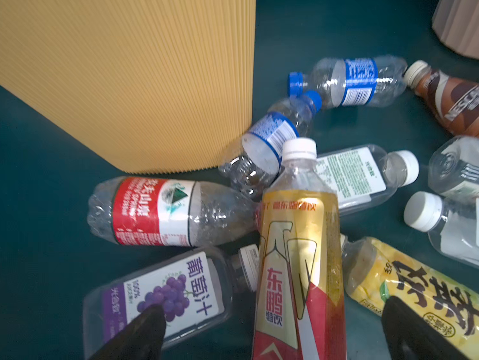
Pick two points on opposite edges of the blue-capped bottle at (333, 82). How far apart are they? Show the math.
Physical size ≈ 15.4 cm
Edge pixels: (288, 84), (403, 80)
Size in pixels = sqrt((403 - 288)^2 + (84 - 80)^2) = 115 px
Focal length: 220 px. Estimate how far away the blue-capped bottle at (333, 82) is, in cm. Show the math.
Distance from the camera = focal length * physical size / size in pixels = 220 * 15.4 / 115 = 29.5 cm
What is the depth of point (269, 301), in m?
0.16
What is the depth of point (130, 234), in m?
0.19
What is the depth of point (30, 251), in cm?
23.5
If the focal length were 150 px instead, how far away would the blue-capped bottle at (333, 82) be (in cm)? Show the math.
Distance from the camera = focal length * physical size / size in pixels = 150 * 15.4 / 115 = 20.1 cm
